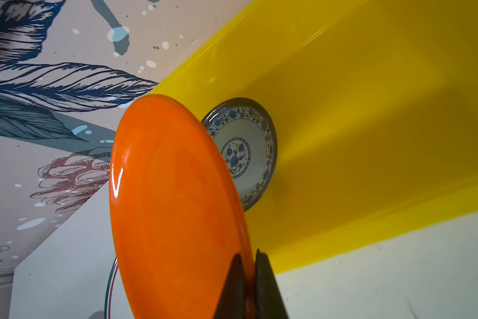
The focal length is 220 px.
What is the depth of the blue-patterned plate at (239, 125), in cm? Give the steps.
Real size ≈ 12.7 cm
Edge pixels: (226, 101), (268, 185)
Apparent size = √((268 − 226)² + (185 − 101)²) = 94 px
Depth = focal length × real size / apparent size = 220 × 12.7 / 94 = 29.7 cm
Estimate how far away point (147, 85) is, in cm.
38.1
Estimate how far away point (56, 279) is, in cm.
50.3
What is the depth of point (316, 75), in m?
0.287
